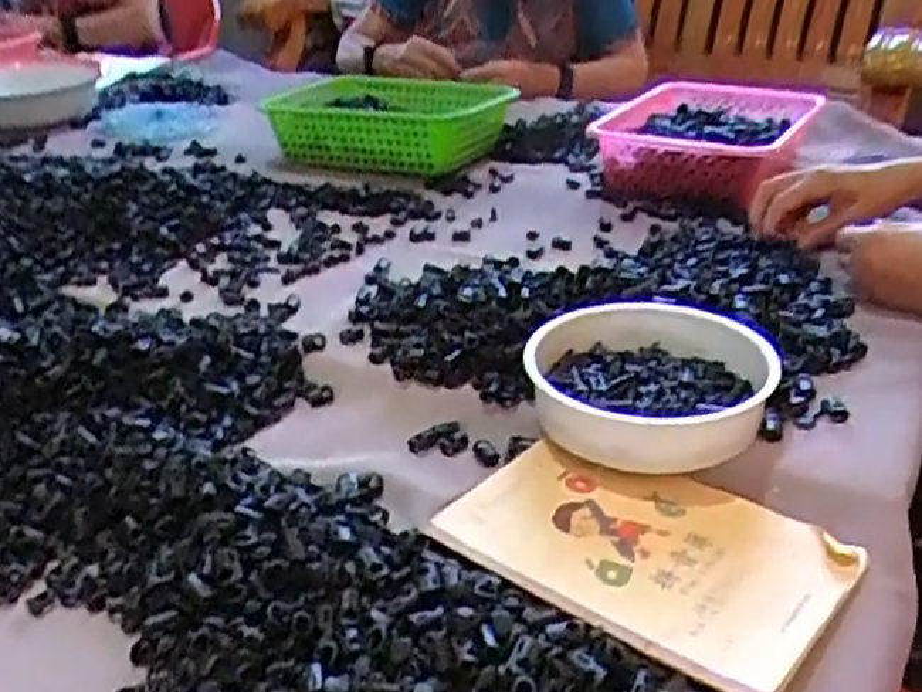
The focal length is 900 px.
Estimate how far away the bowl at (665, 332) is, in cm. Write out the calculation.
Edge pixels: (523, 368), (782, 368)
Actual span ≈ 17.8 cm
Span in pixels = 782 − 523 = 259 px
Distance from the camera = focal length × actual span ÷ span in pixels = 900 × 17.8 ÷ 259 = 61.9 cm
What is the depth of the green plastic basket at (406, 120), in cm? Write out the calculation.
Edge pixels: (262, 109), (504, 125)
Actual span ≈ 31.7 cm
Span in pixels = √((504 − 262)² + (125 − 109)²) = 243 px
Distance from the camera = focal length × actual span ÷ span in pixels = 900 × 31.7 ÷ 243 = 117.4 cm
